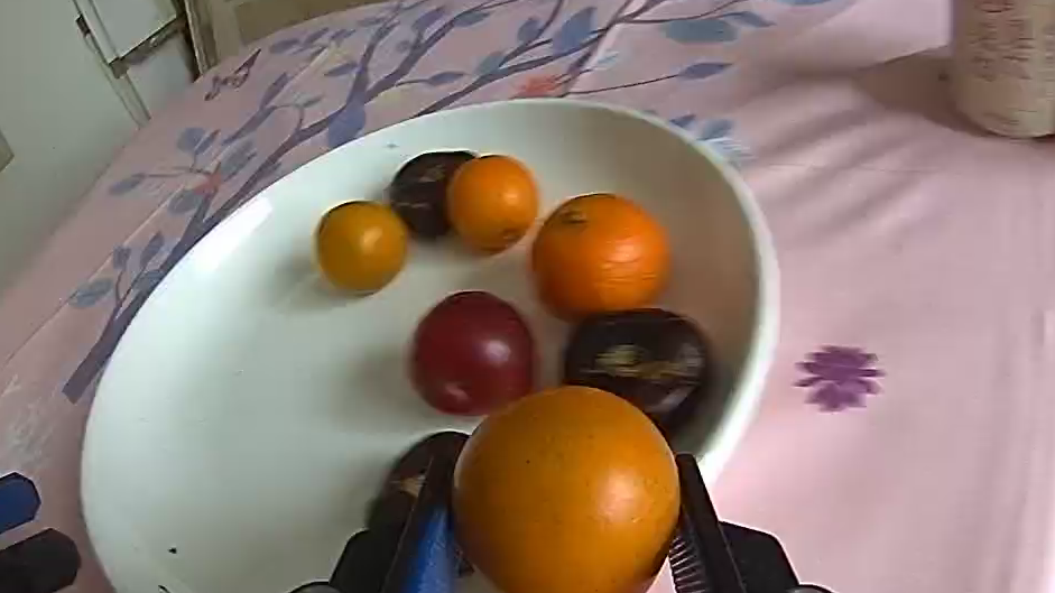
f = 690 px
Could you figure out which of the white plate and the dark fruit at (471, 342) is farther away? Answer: white plate
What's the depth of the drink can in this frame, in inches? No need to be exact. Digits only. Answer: 9
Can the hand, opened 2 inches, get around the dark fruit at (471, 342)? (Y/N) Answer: Y
